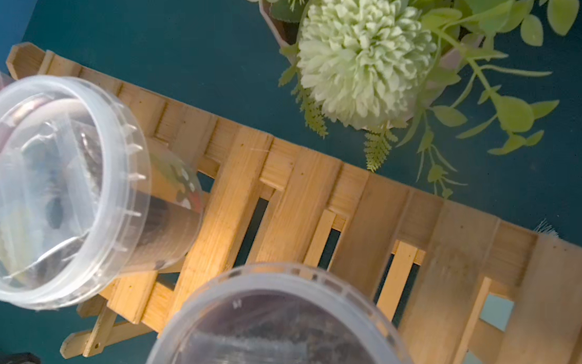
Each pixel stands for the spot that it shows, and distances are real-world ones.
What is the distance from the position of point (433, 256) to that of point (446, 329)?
2.5 centimetres

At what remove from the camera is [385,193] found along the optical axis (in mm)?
146

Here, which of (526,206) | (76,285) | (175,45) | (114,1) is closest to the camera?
(76,285)

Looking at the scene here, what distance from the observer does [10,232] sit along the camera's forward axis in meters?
0.107

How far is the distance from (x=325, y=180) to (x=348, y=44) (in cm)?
5.8

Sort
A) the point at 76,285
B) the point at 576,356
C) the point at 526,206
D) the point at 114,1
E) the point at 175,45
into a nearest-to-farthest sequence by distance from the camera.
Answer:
the point at 76,285
the point at 576,356
the point at 526,206
the point at 175,45
the point at 114,1

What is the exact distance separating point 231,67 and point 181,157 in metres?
0.355

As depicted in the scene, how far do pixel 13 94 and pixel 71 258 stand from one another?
0.178 ft

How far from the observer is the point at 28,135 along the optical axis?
11.3 cm

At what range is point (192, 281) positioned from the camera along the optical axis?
0.156 meters

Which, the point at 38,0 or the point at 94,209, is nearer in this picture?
the point at 94,209

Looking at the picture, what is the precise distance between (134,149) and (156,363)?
0.057 metres

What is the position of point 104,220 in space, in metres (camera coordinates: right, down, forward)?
(-0.053, 0.010, 0.097)

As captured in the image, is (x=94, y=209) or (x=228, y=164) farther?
(x=228, y=164)

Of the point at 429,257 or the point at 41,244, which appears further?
the point at 429,257

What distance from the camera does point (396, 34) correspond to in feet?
0.520

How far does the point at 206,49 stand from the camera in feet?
1.676

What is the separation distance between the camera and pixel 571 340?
123mm

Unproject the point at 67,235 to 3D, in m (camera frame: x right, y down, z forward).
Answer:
(-0.068, 0.015, 0.103)

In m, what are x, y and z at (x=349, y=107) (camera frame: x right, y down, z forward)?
(0.028, -0.033, 0.178)

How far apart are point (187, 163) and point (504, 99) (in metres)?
0.138

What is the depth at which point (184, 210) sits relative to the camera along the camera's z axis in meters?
0.141

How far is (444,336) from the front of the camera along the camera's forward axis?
0.431 ft
